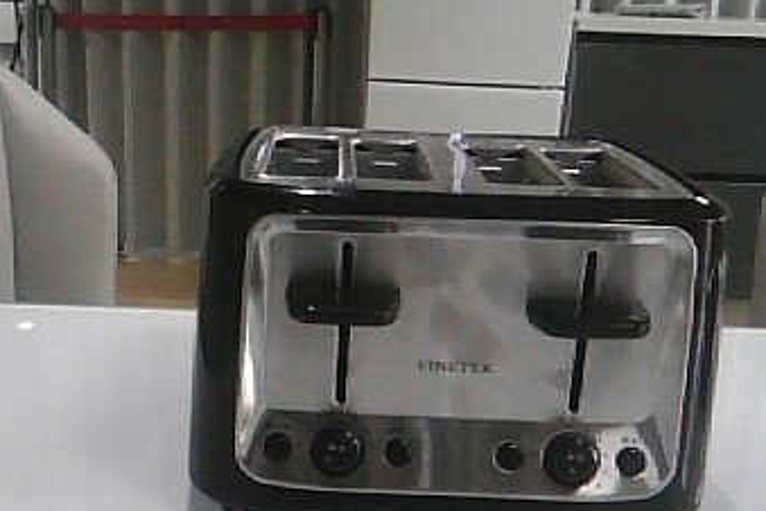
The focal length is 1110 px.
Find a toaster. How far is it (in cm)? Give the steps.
Position in the image: (457, 353)
Endpoints: (198, 316), (717, 340)
Span in the image = √((717 − 198)² + (340 − 316)²) = 520 px
Real span ≈ 25.2 cm
Distance = focal length × real span / span in the image = 1110 × 25.2 / 520 = 53.8 cm
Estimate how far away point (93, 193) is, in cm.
170.3
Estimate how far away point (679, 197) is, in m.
0.53
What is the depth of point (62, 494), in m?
0.60
